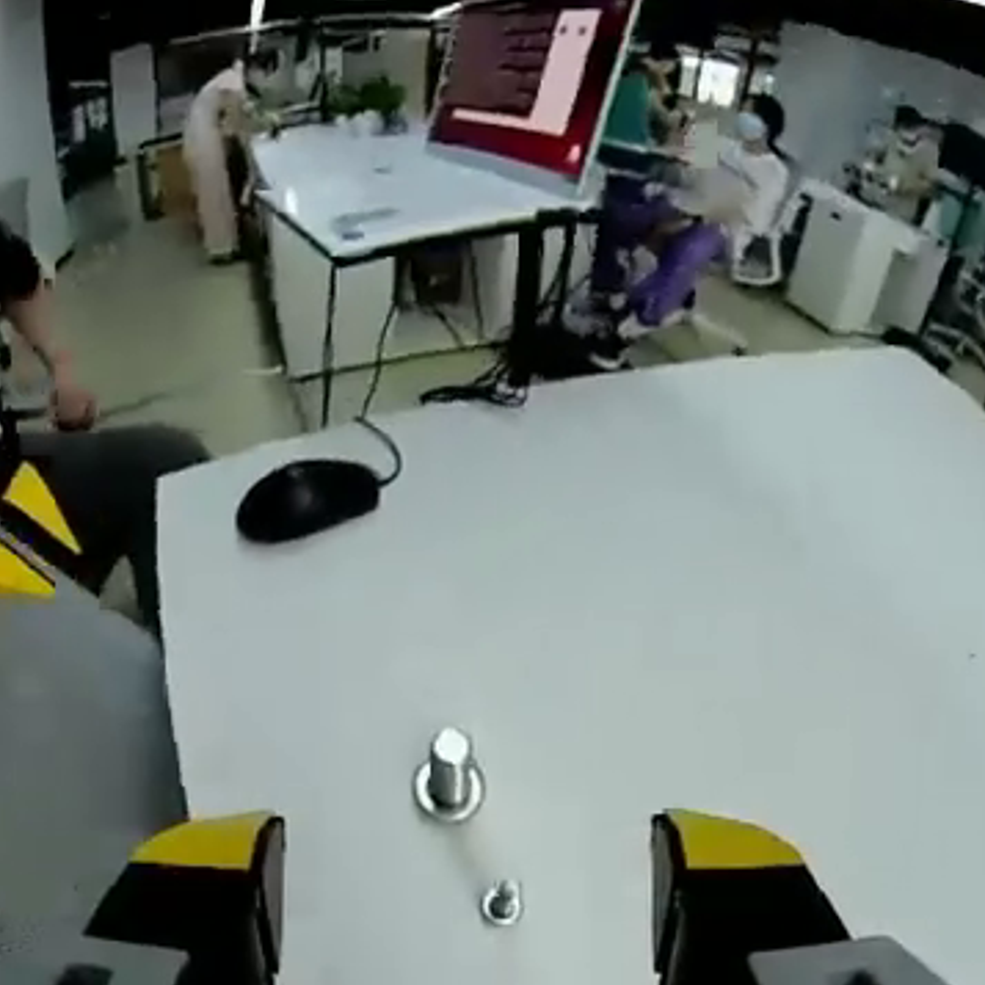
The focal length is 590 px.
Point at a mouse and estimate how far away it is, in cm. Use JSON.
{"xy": [307, 498], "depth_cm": 41.7}
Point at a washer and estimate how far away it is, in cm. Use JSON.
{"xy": [448, 796], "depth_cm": 27.1}
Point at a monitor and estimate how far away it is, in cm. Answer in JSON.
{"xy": [533, 67], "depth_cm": 43.1}
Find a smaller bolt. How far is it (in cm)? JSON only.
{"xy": [500, 900], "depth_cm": 25.5}
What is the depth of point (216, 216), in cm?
278.3
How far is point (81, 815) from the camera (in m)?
0.251
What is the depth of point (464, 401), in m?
0.538
